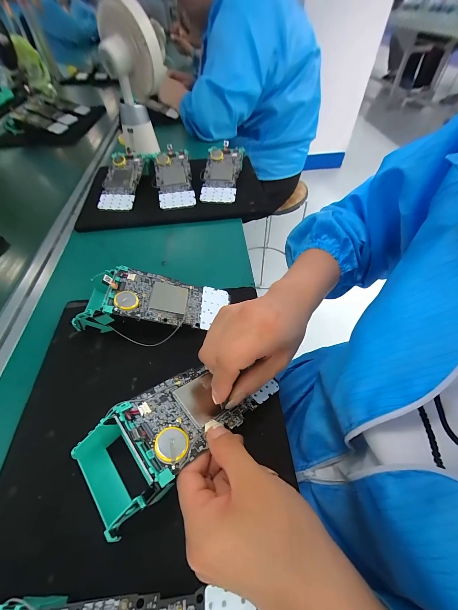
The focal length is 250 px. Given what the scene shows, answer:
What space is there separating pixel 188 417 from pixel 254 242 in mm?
1503

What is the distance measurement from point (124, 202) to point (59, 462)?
41.9cm

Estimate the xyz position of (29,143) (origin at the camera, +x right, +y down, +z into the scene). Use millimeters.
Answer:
(-648, -518, 822)

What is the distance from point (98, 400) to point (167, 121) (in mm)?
893

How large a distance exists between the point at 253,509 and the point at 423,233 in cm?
24.5

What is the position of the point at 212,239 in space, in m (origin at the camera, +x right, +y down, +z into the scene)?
(-0.032, -0.116, 0.459)

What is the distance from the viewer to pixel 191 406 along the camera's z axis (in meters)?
0.235

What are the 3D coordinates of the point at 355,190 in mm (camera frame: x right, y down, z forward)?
(149, -133, 308)

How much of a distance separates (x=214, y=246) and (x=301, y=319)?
0.944 ft

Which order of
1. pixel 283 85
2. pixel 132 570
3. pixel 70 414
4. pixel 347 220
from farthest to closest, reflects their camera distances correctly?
pixel 283 85, pixel 347 220, pixel 70 414, pixel 132 570

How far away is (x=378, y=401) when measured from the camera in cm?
16.7

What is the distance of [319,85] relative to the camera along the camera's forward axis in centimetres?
85.0

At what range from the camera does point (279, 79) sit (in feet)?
2.490

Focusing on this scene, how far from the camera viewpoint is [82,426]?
222 millimetres

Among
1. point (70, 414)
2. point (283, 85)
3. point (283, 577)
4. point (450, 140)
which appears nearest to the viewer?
point (283, 577)

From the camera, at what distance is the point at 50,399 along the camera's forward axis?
0.237 metres

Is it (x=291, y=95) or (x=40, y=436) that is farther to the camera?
(x=291, y=95)

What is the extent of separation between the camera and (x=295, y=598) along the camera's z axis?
0.373 ft

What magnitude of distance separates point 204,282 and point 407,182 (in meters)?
0.343

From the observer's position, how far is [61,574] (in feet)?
0.495

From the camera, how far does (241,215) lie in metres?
0.456

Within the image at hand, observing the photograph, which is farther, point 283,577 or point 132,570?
point 132,570

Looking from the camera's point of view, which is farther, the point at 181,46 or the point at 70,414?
the point at 181,46
